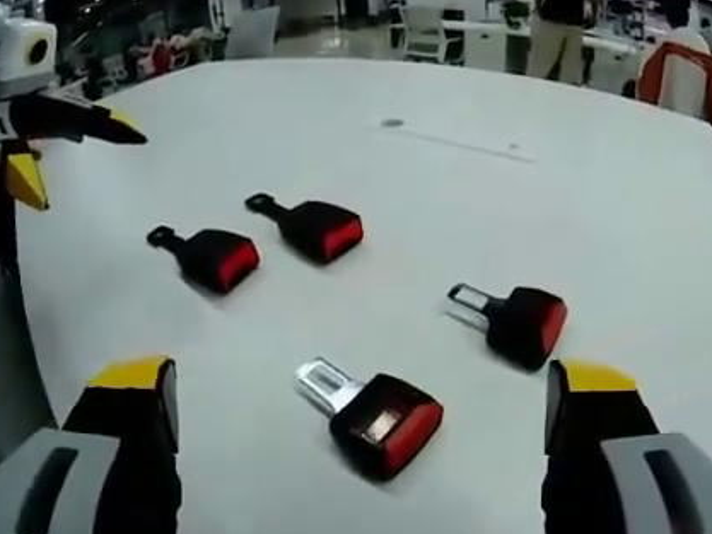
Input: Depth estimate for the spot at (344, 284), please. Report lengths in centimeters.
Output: 31.1 cm
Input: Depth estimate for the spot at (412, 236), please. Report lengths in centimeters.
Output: 35.7 cm
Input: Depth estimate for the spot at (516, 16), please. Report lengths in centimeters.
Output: 260.5 cm
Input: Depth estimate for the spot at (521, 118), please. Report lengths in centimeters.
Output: 63.7 cm
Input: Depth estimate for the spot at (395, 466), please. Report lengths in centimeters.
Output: 17.3 cm
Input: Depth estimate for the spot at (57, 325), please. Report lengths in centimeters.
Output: 26.9 cm
